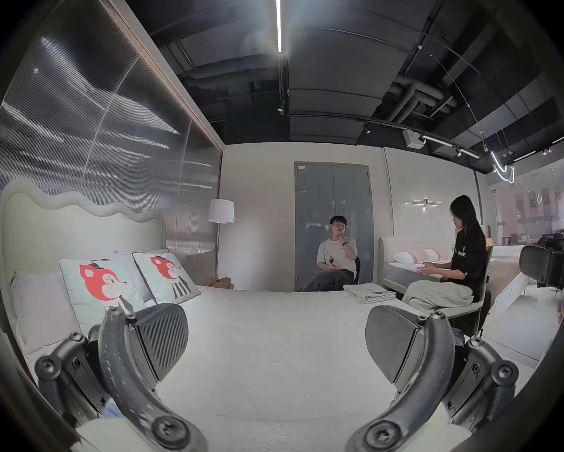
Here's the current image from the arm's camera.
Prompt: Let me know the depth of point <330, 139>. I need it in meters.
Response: In camera coordinates, point <330, 139> has a depth of 2.990 meters.

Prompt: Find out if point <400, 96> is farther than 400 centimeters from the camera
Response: no

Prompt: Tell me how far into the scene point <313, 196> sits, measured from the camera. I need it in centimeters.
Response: Measured from the camera, point <313, 196> is 301.5 centimeters away.

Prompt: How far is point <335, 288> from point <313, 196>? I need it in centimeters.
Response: Point <313, 196> lies at a distance from point <335, 288> of about 185.1 centimeters.

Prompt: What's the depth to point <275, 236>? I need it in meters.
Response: From where the picture was taken, point <275, 236> is about 2.964 meters away.

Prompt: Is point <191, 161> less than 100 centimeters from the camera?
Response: no

